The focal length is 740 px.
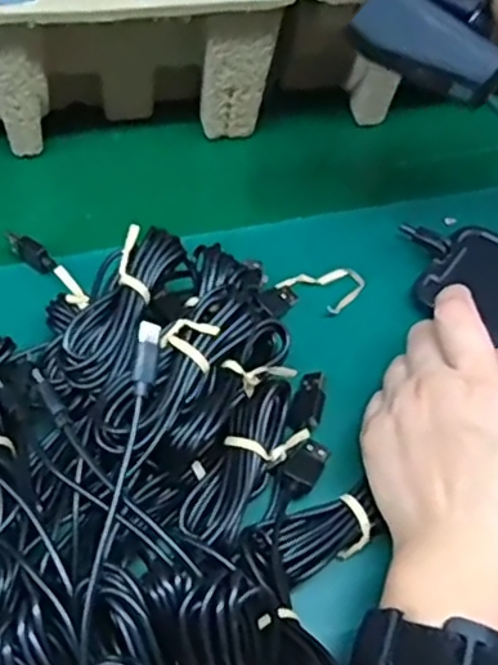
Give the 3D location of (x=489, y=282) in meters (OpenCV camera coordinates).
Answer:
(0.134, -0.028, 0.425)

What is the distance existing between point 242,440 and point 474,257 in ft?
0.635

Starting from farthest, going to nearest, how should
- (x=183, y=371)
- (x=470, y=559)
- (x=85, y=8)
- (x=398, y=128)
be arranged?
(x=398, y=128) → (x=85, y=8) → (x=183, y=371) → (x=470, y=559)

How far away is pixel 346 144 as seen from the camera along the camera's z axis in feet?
1.664

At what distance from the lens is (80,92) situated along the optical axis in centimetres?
48.3

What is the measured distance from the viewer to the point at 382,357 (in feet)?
1.281

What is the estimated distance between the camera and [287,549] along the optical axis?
0.320 metres

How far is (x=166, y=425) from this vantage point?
1.011 feet

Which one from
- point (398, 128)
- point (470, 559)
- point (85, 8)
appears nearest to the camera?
point (470, 559)

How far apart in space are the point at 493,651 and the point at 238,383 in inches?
5.60

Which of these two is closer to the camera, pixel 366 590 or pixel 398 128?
pixel 366 590

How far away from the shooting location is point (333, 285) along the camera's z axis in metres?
0.419

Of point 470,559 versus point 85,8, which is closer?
point 470,559

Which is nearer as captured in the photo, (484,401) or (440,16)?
(484,401)

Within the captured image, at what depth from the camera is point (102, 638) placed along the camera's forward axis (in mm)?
249

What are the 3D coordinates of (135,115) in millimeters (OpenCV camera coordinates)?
(-76, -144, 485)

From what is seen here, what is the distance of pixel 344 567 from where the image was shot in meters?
0.333

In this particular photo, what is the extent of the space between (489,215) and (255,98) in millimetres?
159

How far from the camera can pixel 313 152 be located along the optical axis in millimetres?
500

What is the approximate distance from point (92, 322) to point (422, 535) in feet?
0.537

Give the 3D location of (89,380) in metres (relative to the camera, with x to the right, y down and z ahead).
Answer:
(-0.069, 0.021, 0.315)

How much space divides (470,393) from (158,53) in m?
0.288

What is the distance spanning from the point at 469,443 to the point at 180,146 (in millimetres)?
284
